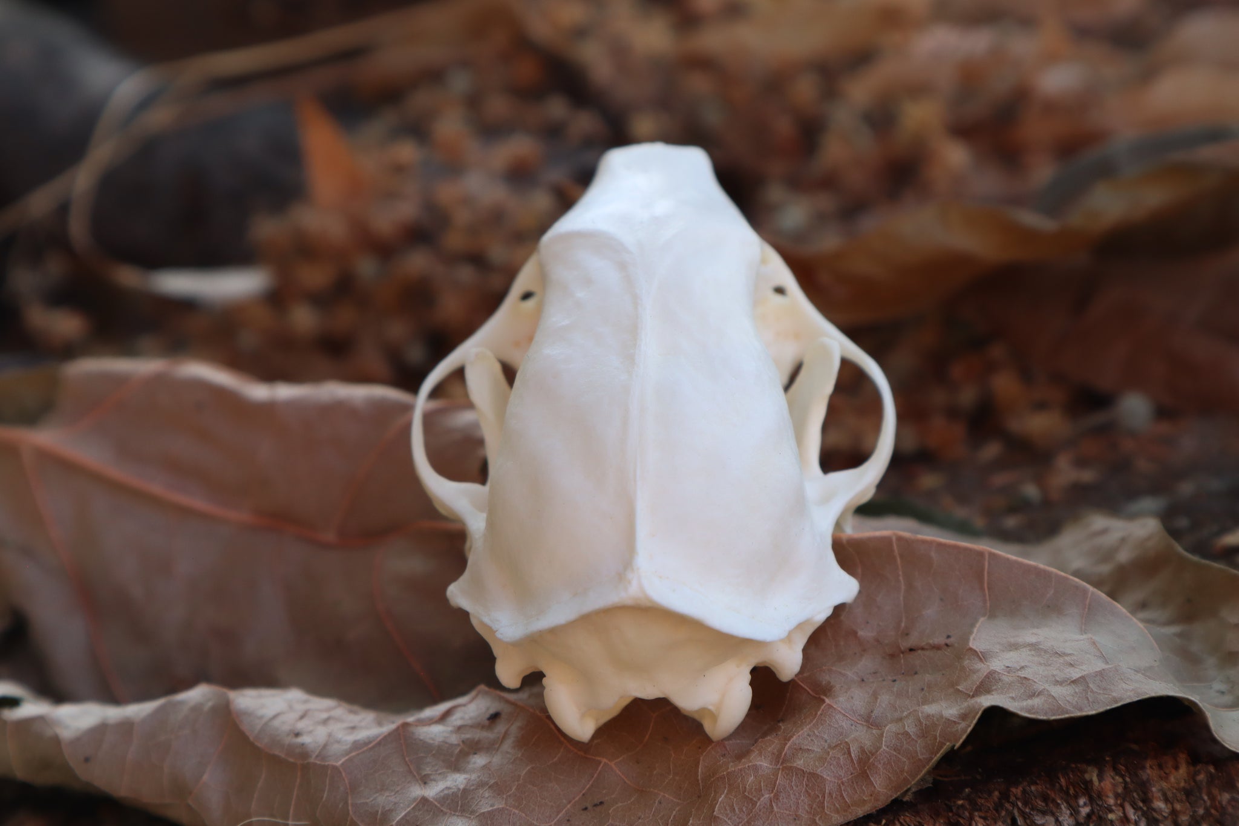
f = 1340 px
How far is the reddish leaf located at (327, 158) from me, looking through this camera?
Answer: It's roughly 21.9 cm from the lens.
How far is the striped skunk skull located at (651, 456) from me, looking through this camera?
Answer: It's roughly 11.2 cm from the lens.
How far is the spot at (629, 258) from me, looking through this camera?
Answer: It's roughly 12.2 cm from the lens.
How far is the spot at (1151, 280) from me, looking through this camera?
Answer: It's roughly 18.0 cm from the lens.
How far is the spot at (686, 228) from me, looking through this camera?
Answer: It's roughly 12.5 cm from the lens.
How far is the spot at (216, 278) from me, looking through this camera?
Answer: It's roughly 23.2 cm from the lens.
